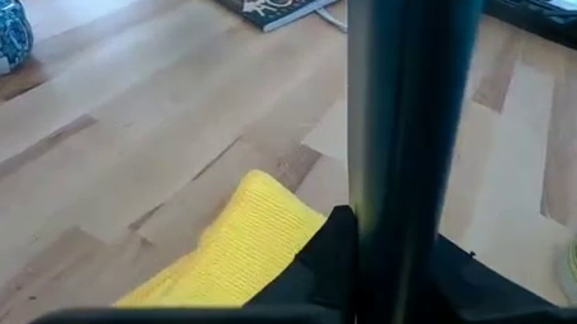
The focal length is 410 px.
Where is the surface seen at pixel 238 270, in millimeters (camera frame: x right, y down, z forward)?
(-23, 52, 201)

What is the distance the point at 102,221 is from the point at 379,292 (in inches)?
8.27

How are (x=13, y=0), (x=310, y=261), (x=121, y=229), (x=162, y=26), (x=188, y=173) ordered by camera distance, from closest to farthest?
(x=310, y=261) → (x=121, y=229) → (x=188, y=173) → (x=13, y=0) → (x=162, y=26)

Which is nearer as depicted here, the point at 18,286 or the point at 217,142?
the point at 18,286

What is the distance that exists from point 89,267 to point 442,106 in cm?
21.9

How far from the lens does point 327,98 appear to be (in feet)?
1.144

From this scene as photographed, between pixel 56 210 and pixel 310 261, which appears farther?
pixel 56 210

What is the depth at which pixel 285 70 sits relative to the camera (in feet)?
1.210

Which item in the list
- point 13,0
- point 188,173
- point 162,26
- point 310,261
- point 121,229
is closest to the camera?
point 310,261

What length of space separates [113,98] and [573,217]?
0.354 metres

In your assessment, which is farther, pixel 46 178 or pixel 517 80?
pixel 517 80

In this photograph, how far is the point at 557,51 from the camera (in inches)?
18.96

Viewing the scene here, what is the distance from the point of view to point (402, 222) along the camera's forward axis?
0.061 m

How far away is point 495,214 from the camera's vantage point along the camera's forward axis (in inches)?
11.09

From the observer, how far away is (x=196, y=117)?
0.311 metres

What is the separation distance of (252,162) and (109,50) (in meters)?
0.165

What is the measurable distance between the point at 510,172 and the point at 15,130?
1.162 ft

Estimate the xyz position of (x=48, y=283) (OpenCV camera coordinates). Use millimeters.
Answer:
(-116, 59, 214)

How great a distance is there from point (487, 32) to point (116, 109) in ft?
1.421

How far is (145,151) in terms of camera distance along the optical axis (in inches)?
11.10

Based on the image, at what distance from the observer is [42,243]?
0.229 meters

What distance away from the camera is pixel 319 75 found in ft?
1.214

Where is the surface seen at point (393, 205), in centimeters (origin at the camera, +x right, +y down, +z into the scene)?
(1.6, 0.6, 6.0)
